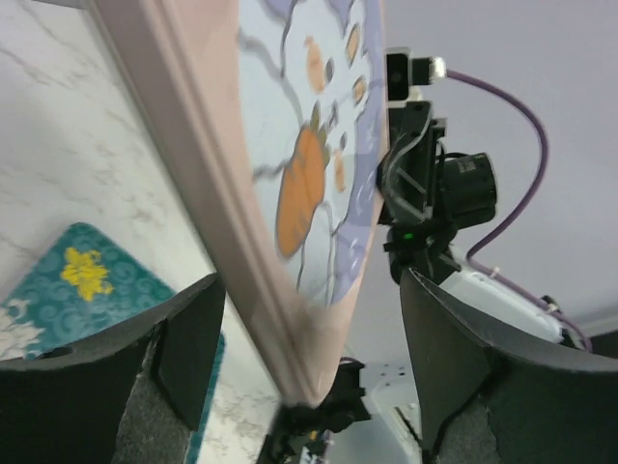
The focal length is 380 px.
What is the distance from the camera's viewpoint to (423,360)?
118 millimetres

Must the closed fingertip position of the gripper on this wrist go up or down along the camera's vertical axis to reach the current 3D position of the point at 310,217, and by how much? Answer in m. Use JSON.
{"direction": "up", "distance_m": 0.024}

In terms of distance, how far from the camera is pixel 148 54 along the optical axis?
0.067m

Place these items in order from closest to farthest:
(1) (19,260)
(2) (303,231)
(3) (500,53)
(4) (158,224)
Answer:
1. (2) (303,231)
2. (1) (19,260)
3. (4) (158,224)
4. (3) (500,53)

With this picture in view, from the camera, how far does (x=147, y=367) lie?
0.081 metres

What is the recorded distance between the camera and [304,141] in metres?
0.119

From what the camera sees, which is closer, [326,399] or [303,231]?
[303,231]

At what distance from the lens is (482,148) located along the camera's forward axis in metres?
0.703

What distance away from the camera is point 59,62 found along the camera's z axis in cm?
52.4

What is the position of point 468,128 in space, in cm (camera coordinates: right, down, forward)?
(28.4, -19.4, 69.3)

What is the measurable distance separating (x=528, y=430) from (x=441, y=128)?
0.948ft

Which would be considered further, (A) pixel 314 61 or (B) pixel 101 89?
(B) pixel 101 89

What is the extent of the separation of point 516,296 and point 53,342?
0.503m

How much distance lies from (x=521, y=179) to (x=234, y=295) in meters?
0.741

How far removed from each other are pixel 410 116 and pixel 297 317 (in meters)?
0.229

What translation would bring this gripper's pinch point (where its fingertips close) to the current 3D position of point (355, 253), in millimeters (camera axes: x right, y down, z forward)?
(21, -9, 32)

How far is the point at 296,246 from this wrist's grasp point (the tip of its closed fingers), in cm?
3.6

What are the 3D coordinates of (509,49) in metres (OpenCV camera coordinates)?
(0.332, -0.312, 0.637)

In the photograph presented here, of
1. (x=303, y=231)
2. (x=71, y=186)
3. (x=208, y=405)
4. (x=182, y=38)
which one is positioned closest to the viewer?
(x=182, y=38)

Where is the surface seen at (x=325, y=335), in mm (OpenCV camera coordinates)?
(4, 39, 144)

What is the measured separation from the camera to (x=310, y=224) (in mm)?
126

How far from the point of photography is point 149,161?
60.1 centimetres

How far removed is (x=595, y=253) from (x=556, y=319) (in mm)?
389

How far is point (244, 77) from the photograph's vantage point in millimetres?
86

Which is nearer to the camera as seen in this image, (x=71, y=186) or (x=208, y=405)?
(x=71, y=186)

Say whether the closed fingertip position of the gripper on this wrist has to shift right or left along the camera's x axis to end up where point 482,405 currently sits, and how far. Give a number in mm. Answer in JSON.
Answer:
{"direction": "right", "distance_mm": 36}

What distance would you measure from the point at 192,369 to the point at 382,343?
88.8cm
